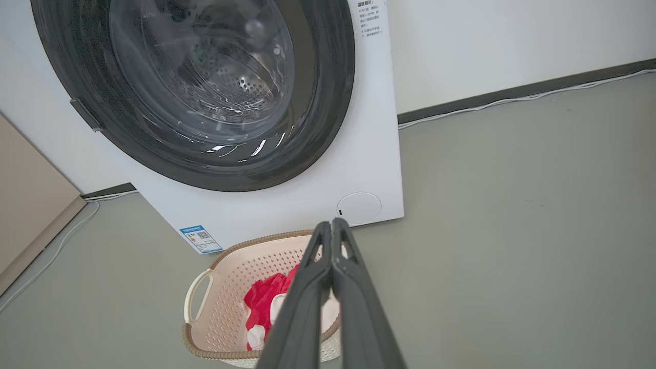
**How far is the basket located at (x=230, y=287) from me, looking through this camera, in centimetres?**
59.9 centimetres

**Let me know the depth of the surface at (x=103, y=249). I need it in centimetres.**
103.0 centimetres

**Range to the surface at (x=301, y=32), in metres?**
0.415 metres

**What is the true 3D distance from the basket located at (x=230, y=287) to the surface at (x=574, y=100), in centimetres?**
136.1 centimetres

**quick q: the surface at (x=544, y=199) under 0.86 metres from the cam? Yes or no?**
Yes

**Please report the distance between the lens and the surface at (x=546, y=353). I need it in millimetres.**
406 millimetres

